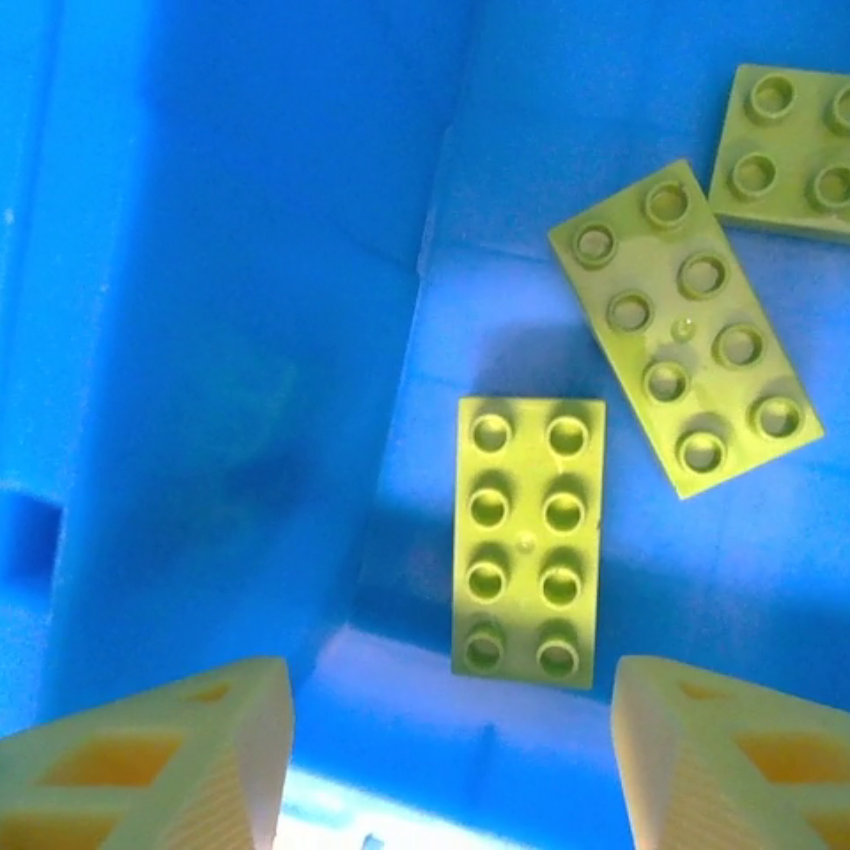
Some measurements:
To set a cup down right next to the green brick at column 675, row 314, which side of the image should it go on, right or left?
right
A hand reaching in from which edge of the photo is more likely to knock the green brick at column 675, row 314, right or left?
right
